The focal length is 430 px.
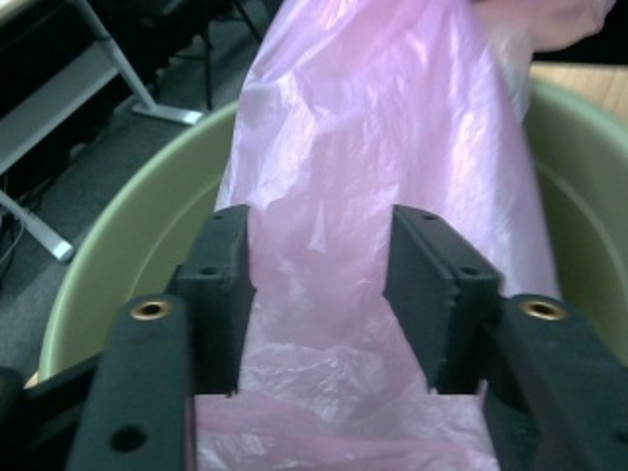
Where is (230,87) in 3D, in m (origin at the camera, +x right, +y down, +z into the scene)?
(-0.372, -0.658, 1.860)

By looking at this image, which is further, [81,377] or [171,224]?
[171,224]

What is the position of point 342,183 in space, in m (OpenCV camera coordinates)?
(0.008, -0.016, 0.130)

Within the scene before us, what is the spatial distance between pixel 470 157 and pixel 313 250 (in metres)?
0.05

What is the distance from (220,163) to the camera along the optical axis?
0.737 feet

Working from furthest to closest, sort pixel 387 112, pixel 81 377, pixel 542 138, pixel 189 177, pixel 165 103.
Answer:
pixel 165 103 > pixel 189 177 > pixel 542 138 > pixel 387 112 > pixel 81 377

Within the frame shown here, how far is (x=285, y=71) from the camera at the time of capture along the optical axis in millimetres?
143

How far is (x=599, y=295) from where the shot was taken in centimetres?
14.6

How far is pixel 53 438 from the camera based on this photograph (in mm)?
58

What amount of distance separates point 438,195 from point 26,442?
10.9 cm

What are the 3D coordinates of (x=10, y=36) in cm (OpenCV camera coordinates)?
(-114.3, -75.3, 151.1)

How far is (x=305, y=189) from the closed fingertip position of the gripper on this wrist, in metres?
0.03

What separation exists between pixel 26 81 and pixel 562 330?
2066mm

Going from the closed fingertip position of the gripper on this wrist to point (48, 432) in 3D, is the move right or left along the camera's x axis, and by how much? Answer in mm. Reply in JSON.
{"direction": "left", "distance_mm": 42}

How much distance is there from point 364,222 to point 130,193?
12.9 cm

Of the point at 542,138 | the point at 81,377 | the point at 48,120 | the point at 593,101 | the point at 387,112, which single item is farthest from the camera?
the point at 48,120

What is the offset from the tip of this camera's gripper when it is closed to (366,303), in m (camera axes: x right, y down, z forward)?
(0.011, 0.012, 0.006)

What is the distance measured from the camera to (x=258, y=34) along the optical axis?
1933mm

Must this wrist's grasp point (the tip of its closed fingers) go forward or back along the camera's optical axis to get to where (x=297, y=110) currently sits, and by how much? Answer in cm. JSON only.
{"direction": "forward", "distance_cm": 2.6}

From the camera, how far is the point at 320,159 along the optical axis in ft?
0.43

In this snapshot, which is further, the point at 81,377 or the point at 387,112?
the point at 387,112

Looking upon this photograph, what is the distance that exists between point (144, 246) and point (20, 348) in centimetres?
144.4

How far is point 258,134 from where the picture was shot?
142mm

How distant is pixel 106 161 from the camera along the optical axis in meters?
1.83

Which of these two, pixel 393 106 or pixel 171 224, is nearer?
pixel 393 106

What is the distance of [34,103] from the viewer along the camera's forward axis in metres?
1.62

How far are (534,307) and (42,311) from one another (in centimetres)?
164.2
